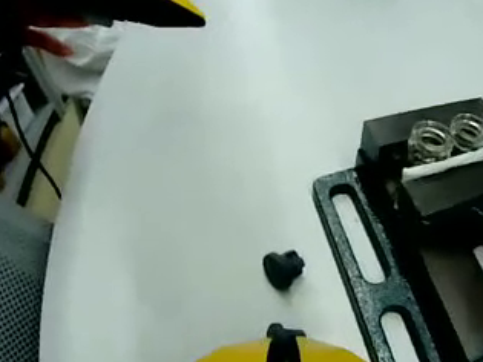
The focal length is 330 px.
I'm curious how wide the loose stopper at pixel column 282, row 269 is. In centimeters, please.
2 cm.
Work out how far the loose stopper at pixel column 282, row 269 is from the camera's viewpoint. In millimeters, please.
142 mm.
